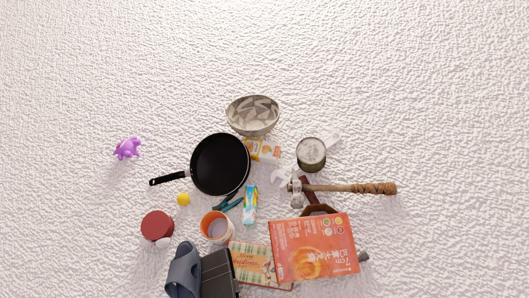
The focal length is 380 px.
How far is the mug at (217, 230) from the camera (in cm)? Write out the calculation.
Edges: (205, 214), (228, 241)
Actual size ≈ 10.3 cm
Apparent size = √((228 − 205)² + (241 − 214)²) = 35 px
Distance = focal length × actual size / apparent size = 380 × 10.3 / 35 = 111.8 cm
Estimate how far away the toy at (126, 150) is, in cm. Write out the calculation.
Edges: (112, 154), (139, 154)
Actual size ≈ 9.2 cm
Apparent size = 139 − 112 = 27 px
Distance = focal length × actual size / apparent size = 380 × 9.2 / 27 = 129.5 cm
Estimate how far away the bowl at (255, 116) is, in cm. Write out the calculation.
Edges: (225, 114), (279, 114)
Actual size ≈ 17.7 cm
Apparent size = 279 − 225 = 54 px
Distance = focal length × actual size / apparent size = 380 × 17.7 / 54 = 124.6 cm
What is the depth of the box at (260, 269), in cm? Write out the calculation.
Edges: (228, 243), (292, 288)
Actual size ≈ 22.0 cm
Apparent size = √((292 − 228)² + (288 − 243)²) = 78 px
Distance = focal length × actual size / apparent size = 380 × 22.0 / 78 = 107.2 cm
